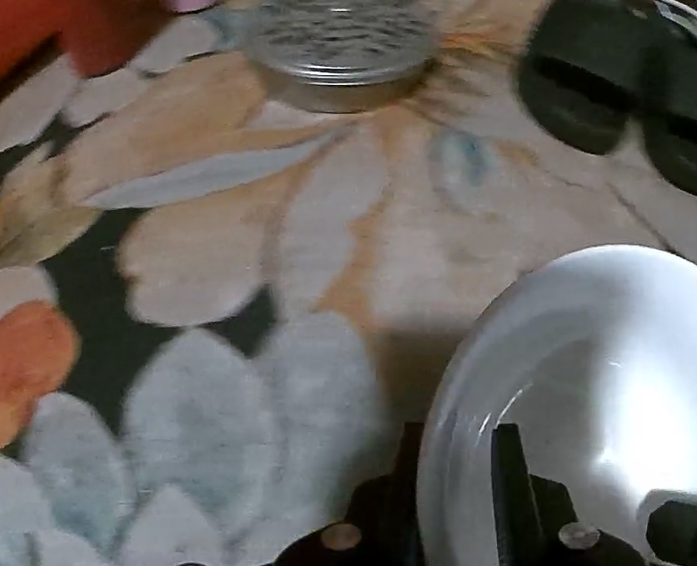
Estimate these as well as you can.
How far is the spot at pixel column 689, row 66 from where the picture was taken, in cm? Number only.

32.2

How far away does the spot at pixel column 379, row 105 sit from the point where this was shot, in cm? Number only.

33.3

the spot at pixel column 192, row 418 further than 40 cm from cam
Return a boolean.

false

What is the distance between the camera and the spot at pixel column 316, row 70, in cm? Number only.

30.0

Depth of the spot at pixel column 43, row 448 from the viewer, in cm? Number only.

23.1

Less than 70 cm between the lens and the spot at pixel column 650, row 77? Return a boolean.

true

